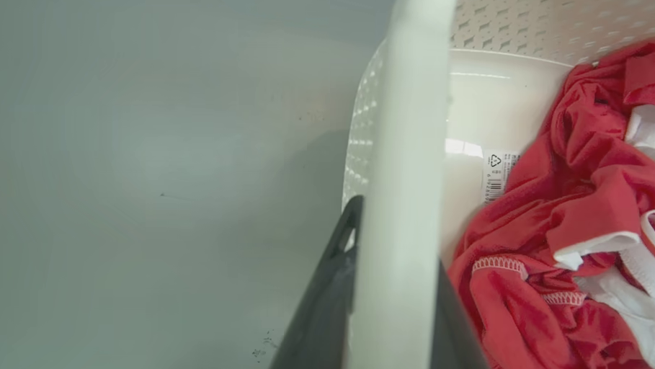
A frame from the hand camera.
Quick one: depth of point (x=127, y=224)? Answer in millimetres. That's 349 mm.
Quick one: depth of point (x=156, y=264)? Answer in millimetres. That's 359 mm.
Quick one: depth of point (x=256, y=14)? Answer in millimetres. That's 362 mm.
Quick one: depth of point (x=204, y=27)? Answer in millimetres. That's 355 mm.
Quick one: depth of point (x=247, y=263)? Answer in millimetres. That's 380 mm.
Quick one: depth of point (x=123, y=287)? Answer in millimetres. That's 350 mm.
